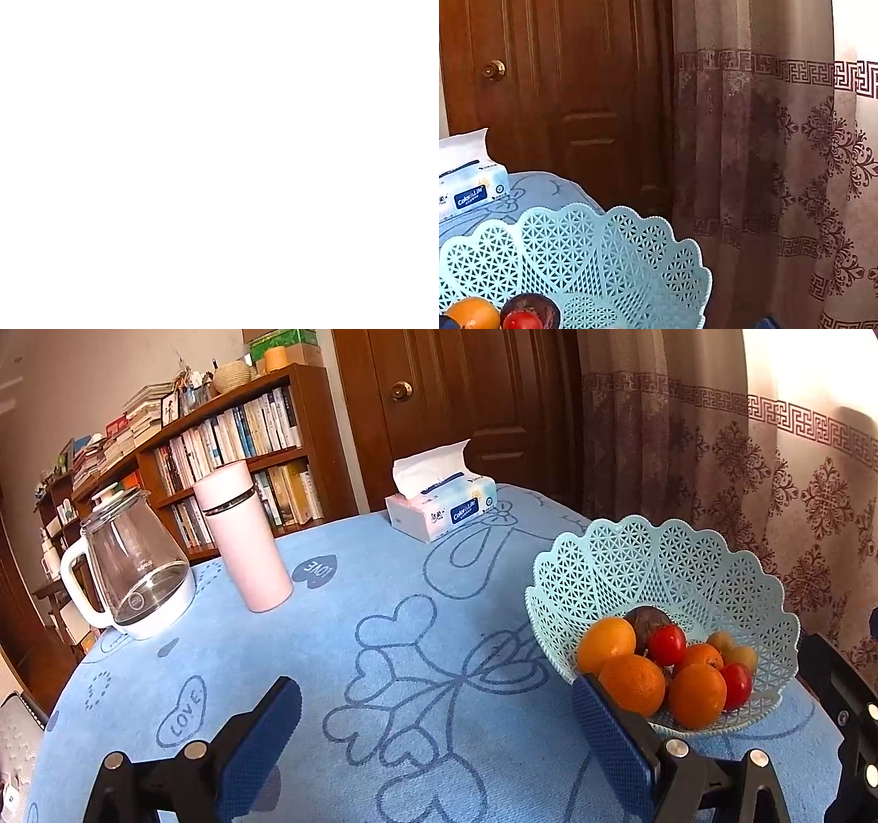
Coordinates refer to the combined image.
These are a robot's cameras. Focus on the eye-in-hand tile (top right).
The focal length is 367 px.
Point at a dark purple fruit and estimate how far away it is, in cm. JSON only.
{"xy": [543, 306], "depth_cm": 24.6}
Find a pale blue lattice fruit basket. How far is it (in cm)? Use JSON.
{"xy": [585, 256], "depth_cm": 31.8}
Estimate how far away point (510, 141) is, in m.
1.202
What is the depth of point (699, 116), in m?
0.808
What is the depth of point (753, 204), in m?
0.805
